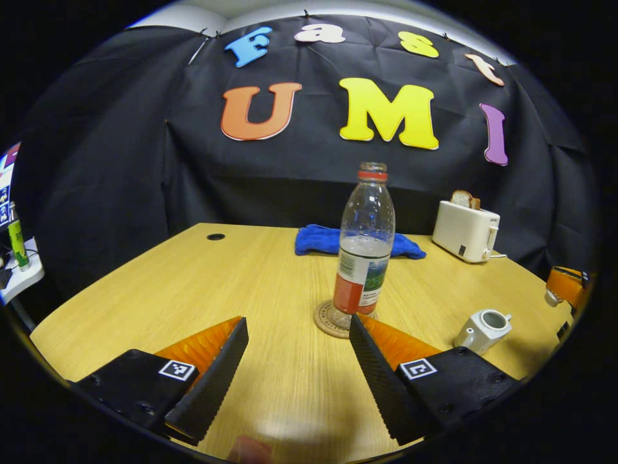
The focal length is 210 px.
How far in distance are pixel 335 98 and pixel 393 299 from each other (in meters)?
0.688

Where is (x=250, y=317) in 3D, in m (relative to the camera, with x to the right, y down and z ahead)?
(-0.076, 0.126, 0.240)

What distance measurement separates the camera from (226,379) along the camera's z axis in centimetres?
7.8

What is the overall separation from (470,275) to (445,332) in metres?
0.249

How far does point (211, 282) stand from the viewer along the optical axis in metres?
0.307

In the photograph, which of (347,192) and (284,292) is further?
(347,192)

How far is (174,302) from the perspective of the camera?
237 mm

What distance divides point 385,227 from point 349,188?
0.467 m

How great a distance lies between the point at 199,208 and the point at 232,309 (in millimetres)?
579

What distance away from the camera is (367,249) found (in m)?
0.190

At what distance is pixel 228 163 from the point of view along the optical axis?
624 mm

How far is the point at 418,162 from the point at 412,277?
0.444 meters

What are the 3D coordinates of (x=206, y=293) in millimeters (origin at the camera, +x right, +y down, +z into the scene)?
(-157, 107, 275)

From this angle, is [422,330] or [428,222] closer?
[422,330]

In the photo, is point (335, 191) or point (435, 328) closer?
point (435, 328)

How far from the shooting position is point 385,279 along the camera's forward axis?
35.8cm

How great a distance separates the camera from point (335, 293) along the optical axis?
227mm

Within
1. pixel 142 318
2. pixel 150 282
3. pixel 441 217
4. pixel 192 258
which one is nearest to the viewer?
pixel 142 318

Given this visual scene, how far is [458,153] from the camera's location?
53.2cm

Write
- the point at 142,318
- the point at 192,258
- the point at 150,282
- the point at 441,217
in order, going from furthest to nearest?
the point at 441,217, the point at 192,258, the point at 150,282, the point at 142,318

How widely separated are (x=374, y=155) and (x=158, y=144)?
2.599 feet

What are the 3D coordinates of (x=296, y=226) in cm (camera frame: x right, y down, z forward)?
(-4.1, -2.1, 67.9)

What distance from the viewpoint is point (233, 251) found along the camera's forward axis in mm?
448
